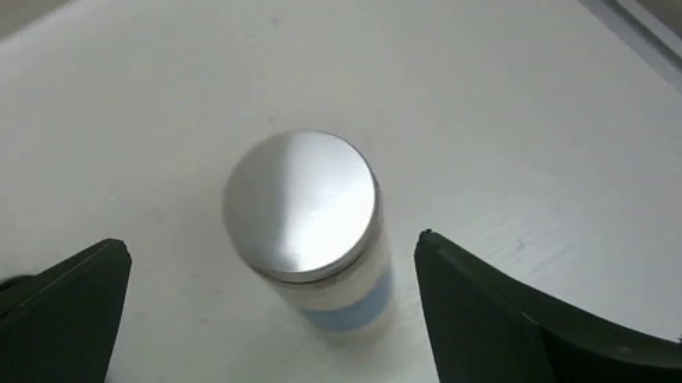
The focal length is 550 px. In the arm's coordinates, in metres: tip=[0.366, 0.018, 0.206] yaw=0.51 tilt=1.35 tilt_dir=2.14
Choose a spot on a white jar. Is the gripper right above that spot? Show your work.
White jar: at (300, 204)
Going straight down, the gripper lands at: (310, 297)
Gap right in the image ≈ 0.000 m
Gap up in the image ≈ 0.029 m
Image right, in the arm's axes = (cos(yaw), sin(yaw)) = (cos(0.51), sin(0.51)) = (0.873, 0.488)
Image up, in the arm's axes = (-sin(yaw), cos(yaw)) = (-0.488, 0.873)
Move = gap right · image right + gap up · image up = 0.000 · (0.873, 0.488) + 0.029 · (-0.488, 0.873) = (-0.014, 0.025) m
Goal = tip + move = (0.366, 0.018) + (-0.014, 0.025) = (0.352, 0.043) m
Distance to move = √((-0.014)² + 0.025²) = 0.029 m
Lined up (within 0.02 m)? 0.029 ≥ 0.02, so no
